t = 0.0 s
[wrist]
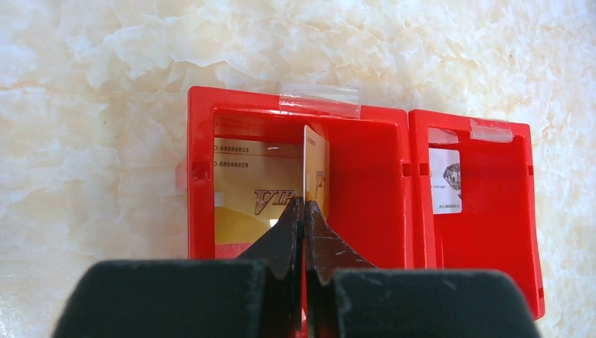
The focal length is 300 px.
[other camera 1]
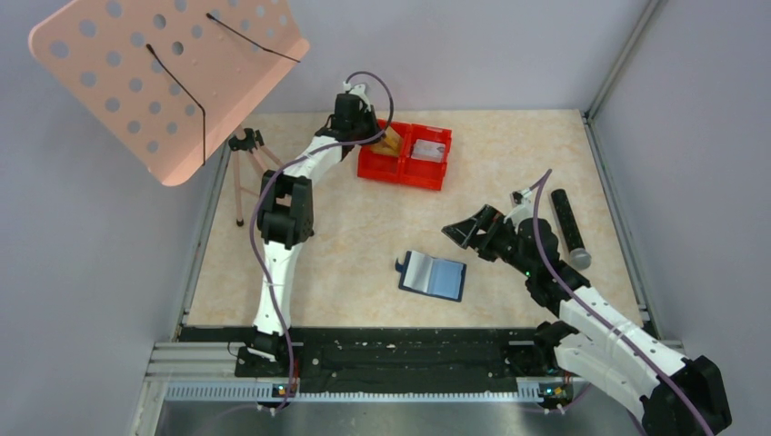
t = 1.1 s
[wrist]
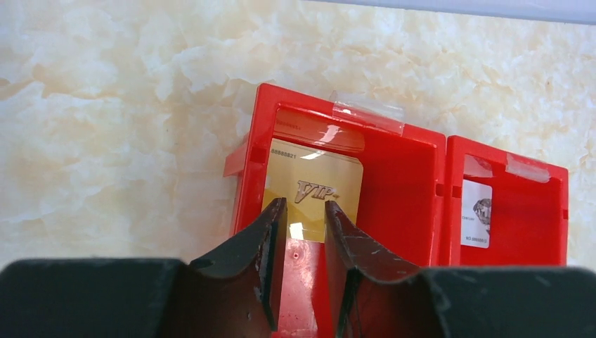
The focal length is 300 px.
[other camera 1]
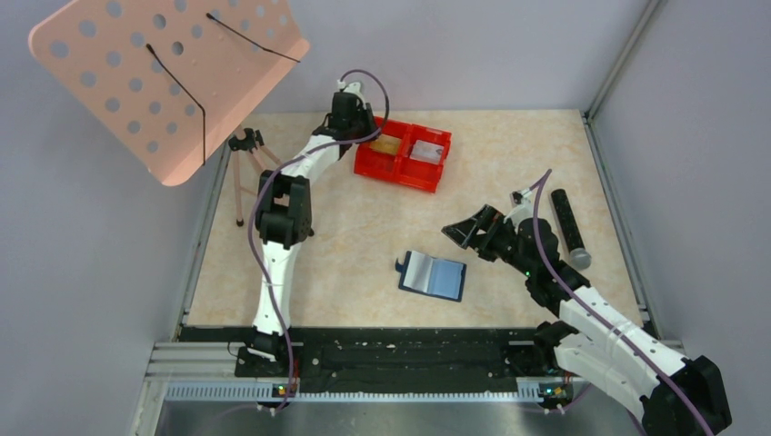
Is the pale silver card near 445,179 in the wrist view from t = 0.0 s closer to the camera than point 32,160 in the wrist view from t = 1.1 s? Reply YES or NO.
NO
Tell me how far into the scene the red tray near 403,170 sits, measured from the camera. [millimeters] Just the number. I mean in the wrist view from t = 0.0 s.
171
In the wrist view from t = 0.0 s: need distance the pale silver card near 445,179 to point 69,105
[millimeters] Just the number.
270
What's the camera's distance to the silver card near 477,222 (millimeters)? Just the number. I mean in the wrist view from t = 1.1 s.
258
